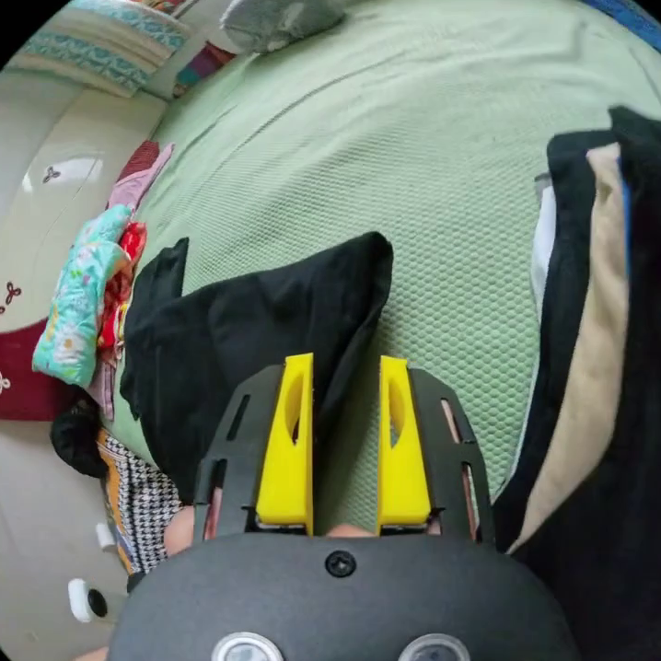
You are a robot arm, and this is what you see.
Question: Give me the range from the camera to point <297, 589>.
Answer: Point <297, 589> is at a depth of 1.3 in.

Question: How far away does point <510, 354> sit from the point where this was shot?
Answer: The estimated depth of point <510, 354> from the camera is 5.8 in.

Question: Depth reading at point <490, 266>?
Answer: In this image, the depth of point <490, 266> is roughly 6.5 in.

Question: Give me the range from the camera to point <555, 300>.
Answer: Judging by eye, point <555, 300> is 4.4 in from the camera.

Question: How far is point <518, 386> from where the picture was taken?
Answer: Measured from the camera, point <518, 386> is 5.6 in away.

